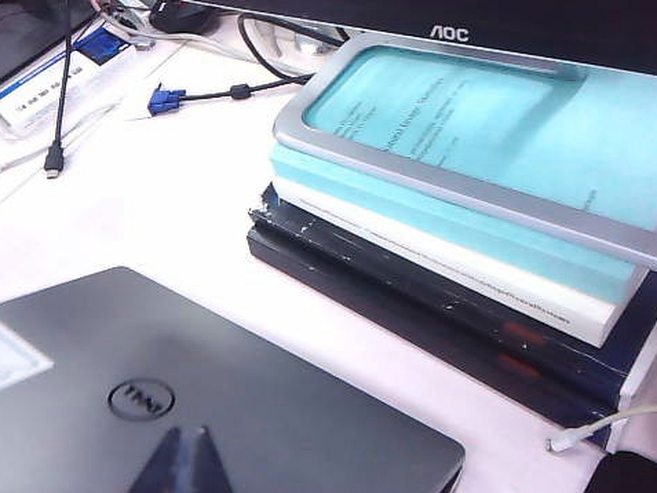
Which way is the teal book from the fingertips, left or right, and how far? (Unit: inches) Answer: 8.4 inches right.
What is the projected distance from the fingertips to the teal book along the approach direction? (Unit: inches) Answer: About 11.4 inches.
